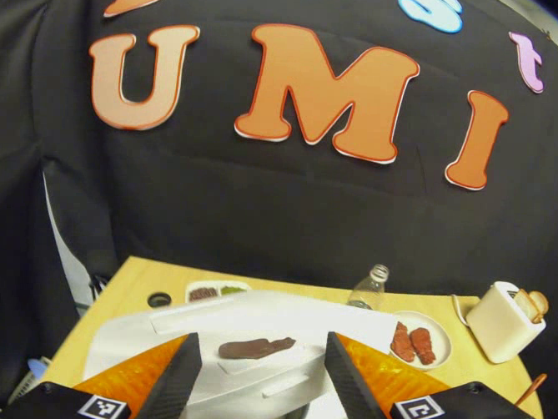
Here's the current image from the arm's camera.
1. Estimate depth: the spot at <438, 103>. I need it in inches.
The spot at <438, 103> sits 18.6 inches from the camera.
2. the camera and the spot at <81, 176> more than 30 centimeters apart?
yes
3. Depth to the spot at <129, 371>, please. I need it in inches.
From the lens, the spot at <129, 371> is about 3.3 inches away.
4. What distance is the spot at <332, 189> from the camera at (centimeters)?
Measured from the camera, the spot at <332, 189> is 55.8 centimeters away.
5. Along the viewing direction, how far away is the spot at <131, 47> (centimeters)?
Relative to the camera, the spot at <131, 47> sits at a depth of 41.5 centimeters.
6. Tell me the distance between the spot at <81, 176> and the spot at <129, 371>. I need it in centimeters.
Measured in 3D, the distance from the spot at <81, 176> to the spot at <129, 371> is 73.0 centimeters.
